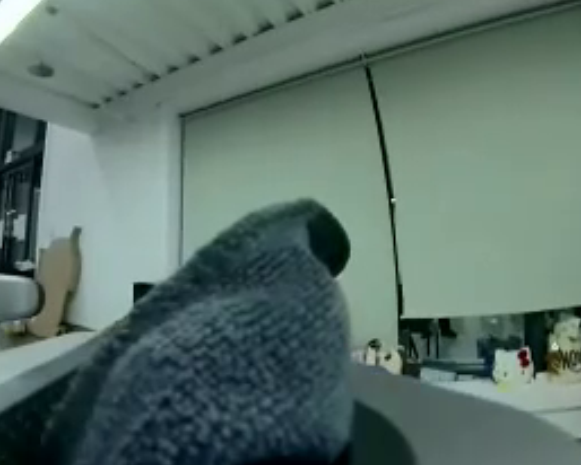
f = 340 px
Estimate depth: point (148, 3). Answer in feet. 6.1 feet
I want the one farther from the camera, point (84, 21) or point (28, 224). point (28, 224)
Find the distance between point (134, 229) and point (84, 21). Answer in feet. 6.3 feet
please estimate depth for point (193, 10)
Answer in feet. 6.7 feet
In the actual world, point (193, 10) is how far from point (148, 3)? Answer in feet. 1.1 feet
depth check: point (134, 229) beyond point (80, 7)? yes
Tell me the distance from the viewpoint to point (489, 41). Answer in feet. 6.9 feet
